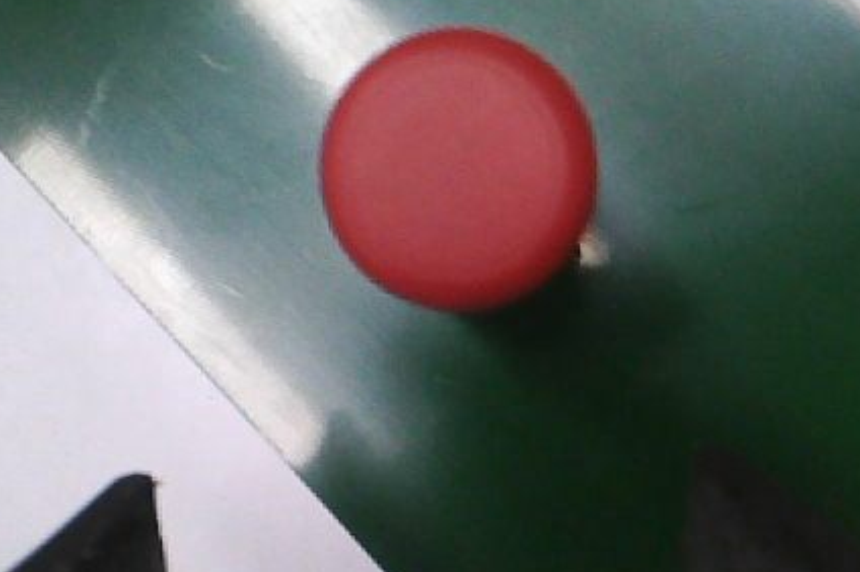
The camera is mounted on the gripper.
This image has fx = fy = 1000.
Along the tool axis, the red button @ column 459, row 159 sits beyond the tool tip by 0.7in.
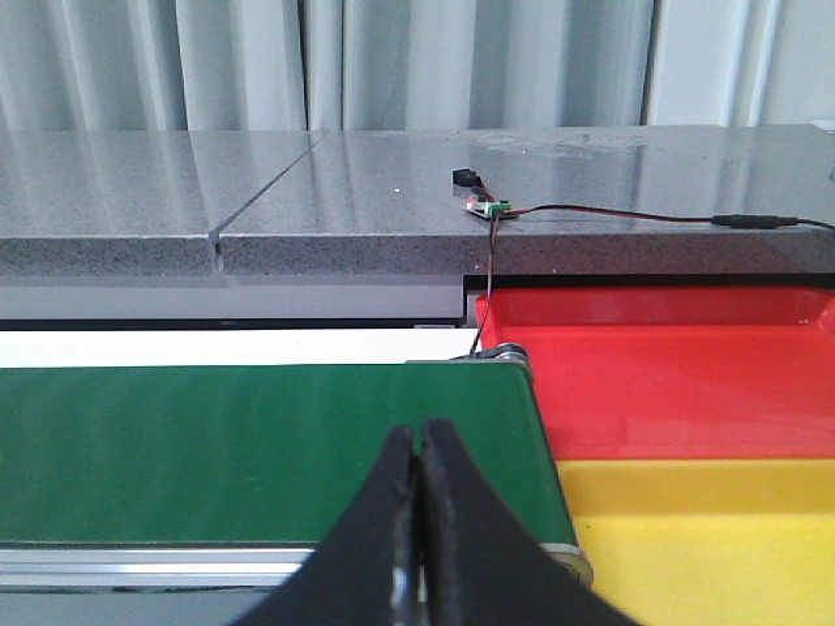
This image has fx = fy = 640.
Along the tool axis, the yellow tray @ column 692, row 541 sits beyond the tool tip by 7.3in.
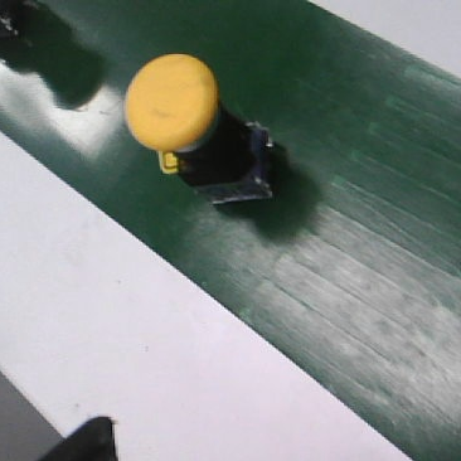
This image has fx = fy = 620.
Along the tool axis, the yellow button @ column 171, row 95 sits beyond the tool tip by 5.1in.
